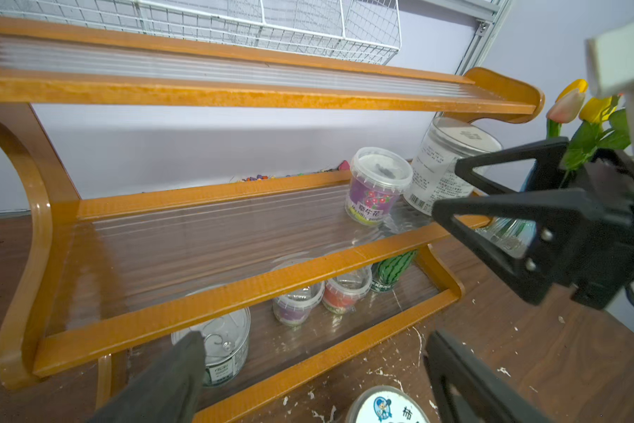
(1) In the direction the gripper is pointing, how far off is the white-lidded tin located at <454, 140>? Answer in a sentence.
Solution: The fingertips would come level with the white-lidded tin located at <454, 140> after a forward move of 0.205 m.
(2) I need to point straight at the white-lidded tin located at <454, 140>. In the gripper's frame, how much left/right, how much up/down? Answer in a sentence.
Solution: In gripper coordinates, pointing the fingers straight at the white-lidded tin located at <454, 140> calls for a shift of 0.157 m right and 0.033 m up.
